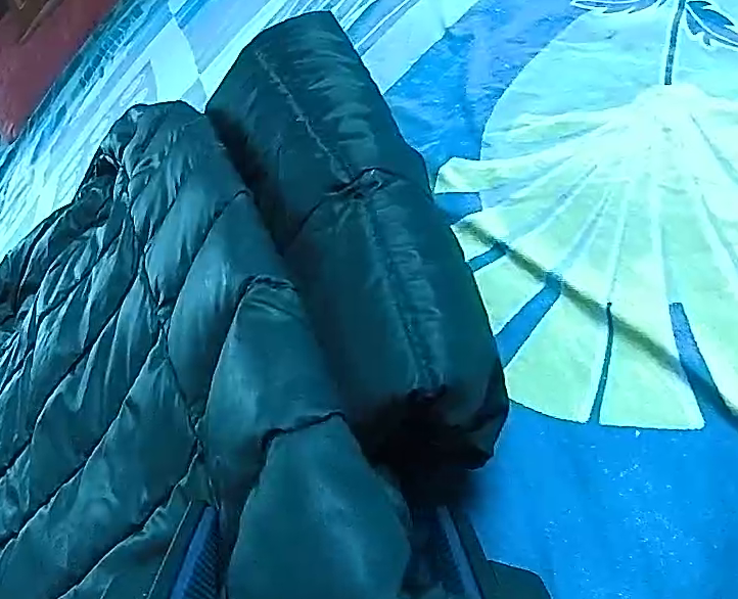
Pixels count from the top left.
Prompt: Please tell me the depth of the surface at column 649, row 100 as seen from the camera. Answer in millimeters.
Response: Approx. 129 millimeters.

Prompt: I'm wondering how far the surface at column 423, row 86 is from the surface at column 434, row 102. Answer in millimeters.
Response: Approx. 13 millimeters.

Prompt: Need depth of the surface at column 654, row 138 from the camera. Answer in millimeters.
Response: Approx. 123 millimeters.

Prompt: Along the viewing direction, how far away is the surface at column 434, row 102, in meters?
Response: Approx. 0.184 meters.

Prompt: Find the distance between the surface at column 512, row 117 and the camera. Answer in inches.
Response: Approx. 6.2 inches.

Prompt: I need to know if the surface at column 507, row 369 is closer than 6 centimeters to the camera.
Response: No.

